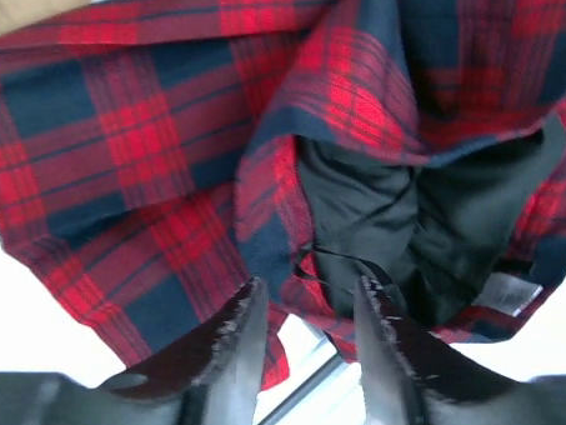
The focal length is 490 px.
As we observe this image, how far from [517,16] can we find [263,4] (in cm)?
13.2

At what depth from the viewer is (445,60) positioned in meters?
0.282

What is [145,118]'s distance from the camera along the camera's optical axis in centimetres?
27.3

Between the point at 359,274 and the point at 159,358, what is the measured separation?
0.207 metres

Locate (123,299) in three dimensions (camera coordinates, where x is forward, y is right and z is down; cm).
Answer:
(28.0, -8.9, 4.8)

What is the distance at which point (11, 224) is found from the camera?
267mm

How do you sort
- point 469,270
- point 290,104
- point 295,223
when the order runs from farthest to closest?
point 469,270
point 295,223
point 290,104

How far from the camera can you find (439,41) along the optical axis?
27.8 centimetres

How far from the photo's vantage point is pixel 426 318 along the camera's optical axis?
32.9 centimetres

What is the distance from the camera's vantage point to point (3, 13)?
27.4cm

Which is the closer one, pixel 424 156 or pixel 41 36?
pixel 424 156

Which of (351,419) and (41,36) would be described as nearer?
(41,36)

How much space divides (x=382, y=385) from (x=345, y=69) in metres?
0.151

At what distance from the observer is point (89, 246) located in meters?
0.280

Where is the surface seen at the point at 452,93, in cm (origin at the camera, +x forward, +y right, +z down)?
(28.7, 10.1, -7.1)

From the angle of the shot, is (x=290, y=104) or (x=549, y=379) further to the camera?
(x=290, y=104)

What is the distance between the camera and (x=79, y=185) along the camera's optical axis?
0.272 meters

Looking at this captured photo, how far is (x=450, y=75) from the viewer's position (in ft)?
0.933

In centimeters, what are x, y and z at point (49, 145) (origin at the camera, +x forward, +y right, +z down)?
(27.1, -12.4, -3.6)

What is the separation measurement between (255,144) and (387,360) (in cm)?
12.4

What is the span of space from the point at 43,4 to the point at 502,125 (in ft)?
0.834

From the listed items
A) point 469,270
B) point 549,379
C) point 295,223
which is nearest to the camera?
point 549,379

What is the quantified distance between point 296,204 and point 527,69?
0.453 feet
